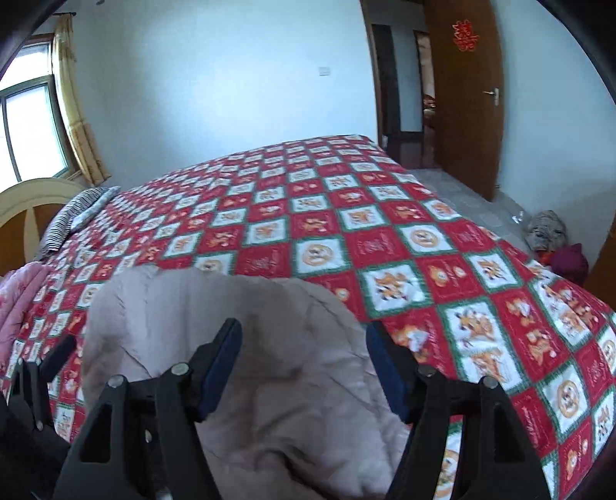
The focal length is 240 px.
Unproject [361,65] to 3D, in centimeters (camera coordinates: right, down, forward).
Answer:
(50.2, -164.3, 141.1)

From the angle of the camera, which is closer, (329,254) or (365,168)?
(329,254)

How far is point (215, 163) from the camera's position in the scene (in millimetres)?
1023

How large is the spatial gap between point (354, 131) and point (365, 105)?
26.4 cm

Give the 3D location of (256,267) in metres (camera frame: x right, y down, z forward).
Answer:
(-0.071, 0.007, 0.374)

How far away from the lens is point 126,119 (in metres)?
1.419

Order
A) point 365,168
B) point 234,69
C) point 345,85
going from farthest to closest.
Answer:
1. point 345,85
2. point 234,69
3. point 365,168

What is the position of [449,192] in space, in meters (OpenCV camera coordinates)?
(1.281, -0.610, 1.678)

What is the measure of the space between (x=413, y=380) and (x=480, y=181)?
7.270 feet

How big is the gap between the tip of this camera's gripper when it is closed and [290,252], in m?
0.266

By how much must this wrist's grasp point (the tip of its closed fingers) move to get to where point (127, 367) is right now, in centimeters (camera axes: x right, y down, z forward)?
(-12.2, 3.7, -0.9)

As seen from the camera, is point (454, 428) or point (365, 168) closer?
point (454, 428)

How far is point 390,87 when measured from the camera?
2.631 meters

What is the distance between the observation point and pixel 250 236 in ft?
1.452

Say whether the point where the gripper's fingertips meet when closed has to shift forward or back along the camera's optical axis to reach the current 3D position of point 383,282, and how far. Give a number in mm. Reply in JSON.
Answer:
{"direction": "forward", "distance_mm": 180}

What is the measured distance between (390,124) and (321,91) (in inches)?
77.42

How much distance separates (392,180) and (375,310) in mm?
406

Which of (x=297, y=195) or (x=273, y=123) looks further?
(x=273, y=123)

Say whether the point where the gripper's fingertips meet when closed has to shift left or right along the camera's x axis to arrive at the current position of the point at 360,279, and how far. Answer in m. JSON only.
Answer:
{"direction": "right", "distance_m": 0.081}

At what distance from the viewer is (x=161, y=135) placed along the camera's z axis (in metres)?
1.614

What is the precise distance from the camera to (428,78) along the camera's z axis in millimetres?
2472

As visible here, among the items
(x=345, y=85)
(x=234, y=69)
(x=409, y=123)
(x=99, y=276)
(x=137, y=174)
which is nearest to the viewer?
(x=99, y=276)

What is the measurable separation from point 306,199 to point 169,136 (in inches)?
74.22

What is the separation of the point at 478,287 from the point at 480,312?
0.152 ft

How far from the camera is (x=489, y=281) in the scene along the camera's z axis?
270mm

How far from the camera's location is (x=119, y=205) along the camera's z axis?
3.019 feet

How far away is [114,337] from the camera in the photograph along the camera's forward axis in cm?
12.5
